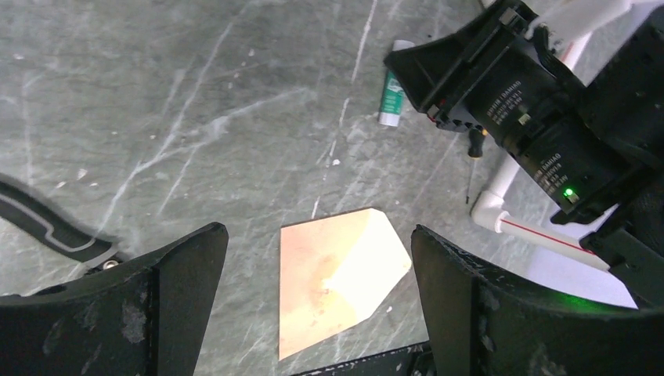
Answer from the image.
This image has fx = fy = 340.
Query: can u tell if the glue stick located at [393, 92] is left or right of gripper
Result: right
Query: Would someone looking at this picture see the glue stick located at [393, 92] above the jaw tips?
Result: yes
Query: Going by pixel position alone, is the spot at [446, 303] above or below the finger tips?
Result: below
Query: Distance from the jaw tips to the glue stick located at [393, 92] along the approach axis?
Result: 213 mm
